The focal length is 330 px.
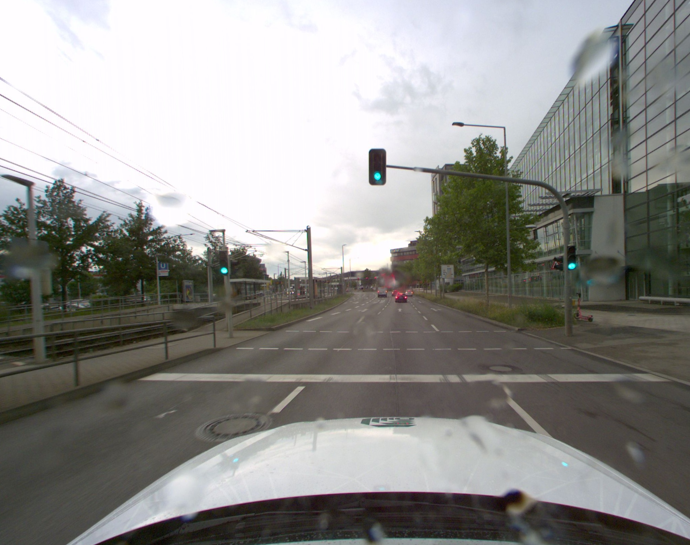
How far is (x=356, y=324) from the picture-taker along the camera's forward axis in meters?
16.3

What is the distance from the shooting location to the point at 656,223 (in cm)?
2430

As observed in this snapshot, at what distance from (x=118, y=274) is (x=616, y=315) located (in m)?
49.5

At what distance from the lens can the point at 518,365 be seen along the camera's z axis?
254 inches

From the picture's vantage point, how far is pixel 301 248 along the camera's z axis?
29.6 metres

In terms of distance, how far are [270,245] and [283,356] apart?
23547 millimetres

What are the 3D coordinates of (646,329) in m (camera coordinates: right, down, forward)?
(9.94, 1.84, 9.58)

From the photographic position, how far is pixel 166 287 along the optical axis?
211ft

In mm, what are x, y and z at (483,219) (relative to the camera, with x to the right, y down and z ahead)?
(8771, -3300, 19859)

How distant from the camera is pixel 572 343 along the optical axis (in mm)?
8858

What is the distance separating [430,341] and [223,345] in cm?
639

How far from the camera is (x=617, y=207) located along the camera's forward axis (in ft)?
82.7

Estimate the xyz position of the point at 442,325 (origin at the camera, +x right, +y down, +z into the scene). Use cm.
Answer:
(464, 250, 1488)

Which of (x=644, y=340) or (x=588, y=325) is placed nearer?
(x=644, y=340)

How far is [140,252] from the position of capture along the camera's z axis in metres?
43.5

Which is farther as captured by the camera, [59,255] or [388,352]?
[59,255]

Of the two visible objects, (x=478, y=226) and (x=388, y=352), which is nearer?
(x=388, y=352)

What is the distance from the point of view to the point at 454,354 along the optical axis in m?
7.87

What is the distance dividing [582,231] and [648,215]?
16.3 feet

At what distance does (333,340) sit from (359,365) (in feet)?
13.1

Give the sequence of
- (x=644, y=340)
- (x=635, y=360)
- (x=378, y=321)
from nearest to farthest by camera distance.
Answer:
(x=635, y=360)
(x=644, y=340)
(x=378, y=321)

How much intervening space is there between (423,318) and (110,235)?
38.1 meters

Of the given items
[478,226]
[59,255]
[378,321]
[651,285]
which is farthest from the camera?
[59,255]
